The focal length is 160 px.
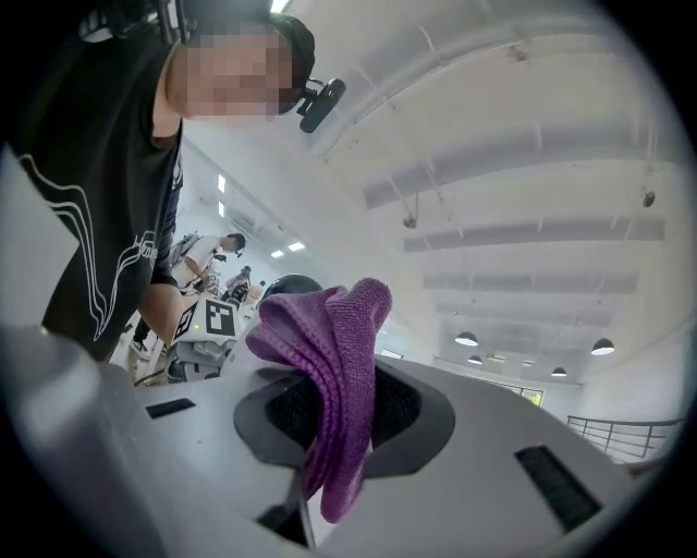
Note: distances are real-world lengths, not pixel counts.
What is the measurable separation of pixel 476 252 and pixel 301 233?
383.4 cm

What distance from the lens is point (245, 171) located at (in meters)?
1.936

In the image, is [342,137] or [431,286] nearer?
[342,137]

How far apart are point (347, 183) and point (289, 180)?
119.6cm

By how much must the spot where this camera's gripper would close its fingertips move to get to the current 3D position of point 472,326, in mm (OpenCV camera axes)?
(4650, 1877, 5004)

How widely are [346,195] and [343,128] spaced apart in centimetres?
129.7

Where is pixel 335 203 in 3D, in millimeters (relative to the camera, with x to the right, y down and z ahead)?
(-258, -1408, 2997)

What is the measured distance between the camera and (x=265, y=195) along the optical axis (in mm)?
2195

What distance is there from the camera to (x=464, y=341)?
342.7cm

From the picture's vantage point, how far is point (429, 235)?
3.664 meters

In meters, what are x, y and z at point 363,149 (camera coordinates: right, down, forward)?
(0.237, -2.124, 2.332)

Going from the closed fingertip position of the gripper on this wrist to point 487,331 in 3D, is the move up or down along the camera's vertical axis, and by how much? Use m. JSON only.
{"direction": "down", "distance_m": 2.053}

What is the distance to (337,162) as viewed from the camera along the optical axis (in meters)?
2.687

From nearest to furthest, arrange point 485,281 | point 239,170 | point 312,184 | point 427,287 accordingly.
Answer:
point 239,170 < point 312,184 < point 485,281 < point 427,287

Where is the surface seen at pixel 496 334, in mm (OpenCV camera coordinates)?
(5374, 2149, 4523)

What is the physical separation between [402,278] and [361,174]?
3.021 m

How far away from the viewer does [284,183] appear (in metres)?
2.358

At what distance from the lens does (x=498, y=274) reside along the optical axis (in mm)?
3244

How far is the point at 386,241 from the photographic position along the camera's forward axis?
393.8 centimetres

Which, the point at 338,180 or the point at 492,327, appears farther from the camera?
the point at 492,327

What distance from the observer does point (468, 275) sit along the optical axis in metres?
3.776

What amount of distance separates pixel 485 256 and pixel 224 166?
5311 mm

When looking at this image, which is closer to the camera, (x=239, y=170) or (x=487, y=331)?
(x=239, y=170)

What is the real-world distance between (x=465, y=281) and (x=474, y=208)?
233.6cm

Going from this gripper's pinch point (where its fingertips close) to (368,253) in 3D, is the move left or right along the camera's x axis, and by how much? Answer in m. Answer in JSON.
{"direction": "right", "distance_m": 0.464}

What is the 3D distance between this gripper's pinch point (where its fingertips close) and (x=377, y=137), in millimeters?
2987

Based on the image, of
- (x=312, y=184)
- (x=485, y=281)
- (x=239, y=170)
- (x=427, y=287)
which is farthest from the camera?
(x=427, y=287)
